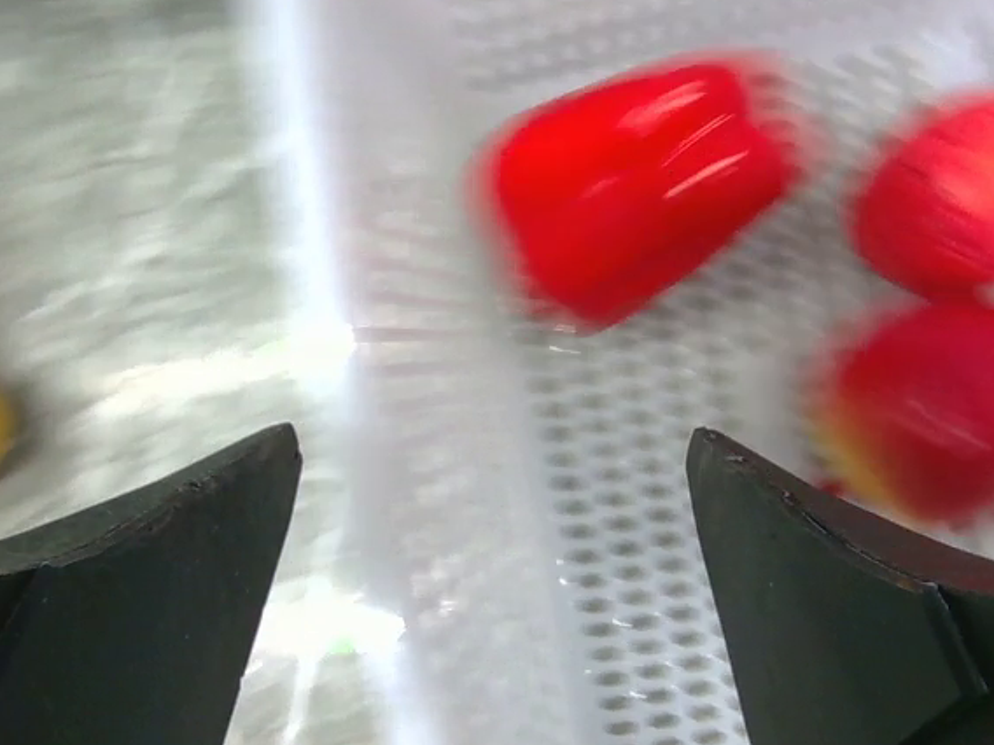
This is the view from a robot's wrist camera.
Operator: Is the red pepper @ (630,177) left or right of the robot hand?
Robot: right
Operator: Under 10 cm from my fingertips to the red food @ (958,212)?
Robot: no
Operator: please estimate depth for the red pepper @ (630,177)
[cm] No need to be exact.
Robot: 19 cm
